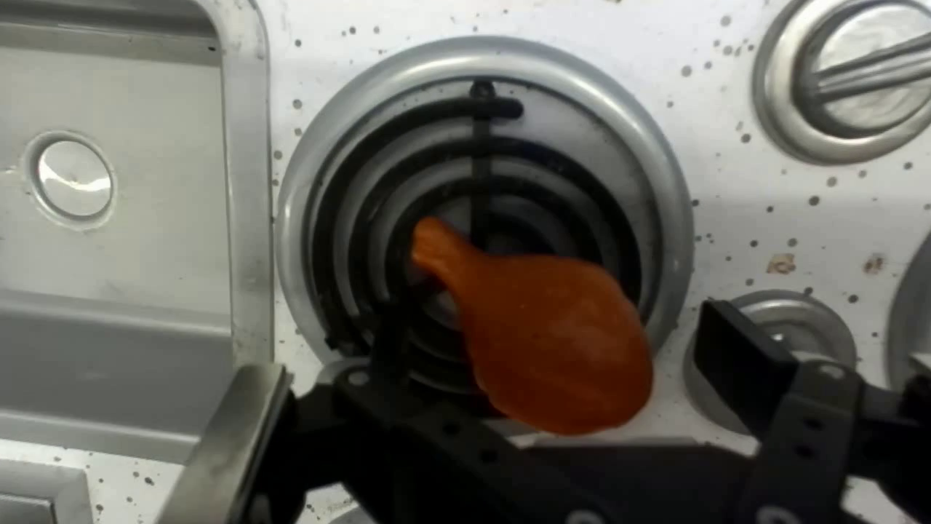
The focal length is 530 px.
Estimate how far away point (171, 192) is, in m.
0.252
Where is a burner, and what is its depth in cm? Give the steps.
Position in the image: (480, 150)
Opposite edges: (288, 298), (663, 144)
Span in the image = sqrt((663 - 288)^2 + (298 - 144)^2) = 405 px
Real span: about 11.9 cm
Depth = focal length * real span / span in the image = 530 * 11.9 / 405 = 15.6 cm
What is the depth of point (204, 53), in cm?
23.1
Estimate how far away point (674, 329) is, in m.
0.165
